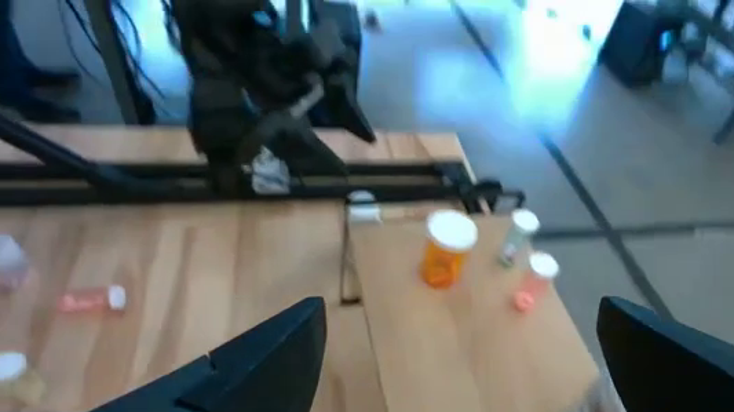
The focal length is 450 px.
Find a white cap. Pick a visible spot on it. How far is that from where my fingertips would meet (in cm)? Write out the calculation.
Where the fingertips would meet: pixel (474, 319), depth ~ 10.9 cm
White cap: pixel (451, 225), depth ~ 40.3 cm
Forward = object depth - fingertip depth = 40.3 - 10.9 = 29.4 cm
Right of the fingertips ~ 0.8 cm
Down from the fingertips ~ -3.4 cm
Total distance = sqrt(forward**2 + right**2 + down**2) = sqrt(29.4**2 + 0.8**2 + (-3.4)**2) = 29.6 cm
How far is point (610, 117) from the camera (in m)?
2.87
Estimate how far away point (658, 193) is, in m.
2.38
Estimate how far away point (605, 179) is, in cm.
237.4
